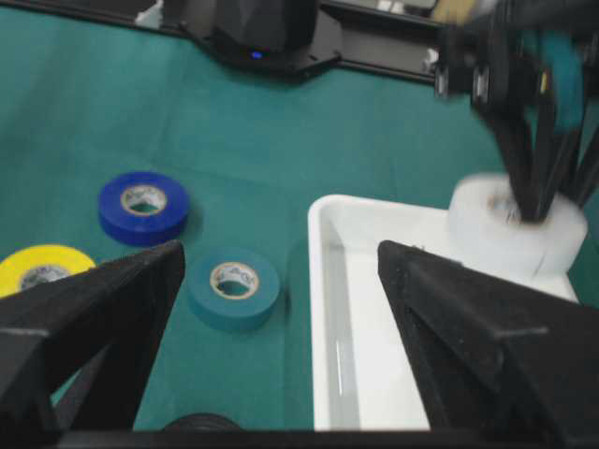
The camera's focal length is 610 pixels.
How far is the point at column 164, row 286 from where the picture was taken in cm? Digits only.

13.7

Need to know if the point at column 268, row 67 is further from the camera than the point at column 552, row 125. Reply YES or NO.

YES.

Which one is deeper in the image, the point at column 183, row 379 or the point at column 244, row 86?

point at column 244, row 86

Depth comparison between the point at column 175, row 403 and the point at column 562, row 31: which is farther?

point at column 175, row 403

